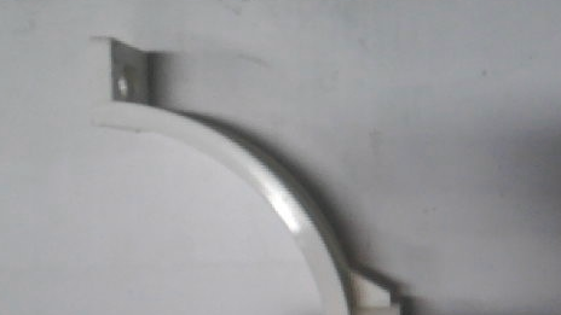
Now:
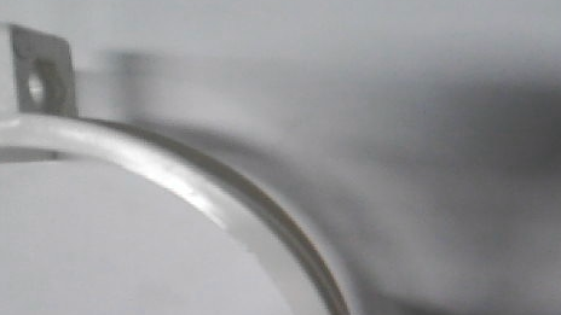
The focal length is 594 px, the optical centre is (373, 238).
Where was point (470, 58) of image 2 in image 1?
out of view
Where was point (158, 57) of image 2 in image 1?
out of view
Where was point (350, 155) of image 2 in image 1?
out of view
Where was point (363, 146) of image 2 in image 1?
out of view
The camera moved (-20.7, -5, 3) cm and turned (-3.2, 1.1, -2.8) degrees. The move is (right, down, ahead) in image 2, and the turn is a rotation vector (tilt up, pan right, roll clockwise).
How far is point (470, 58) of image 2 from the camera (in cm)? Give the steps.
Match in image 1: out of view, so can't triangulate
Depth ≈ 13.1 cm
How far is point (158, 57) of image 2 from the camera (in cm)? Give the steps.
Match in image 1: out of view, so can't triangulate
Depth ≈ 13.3 cm
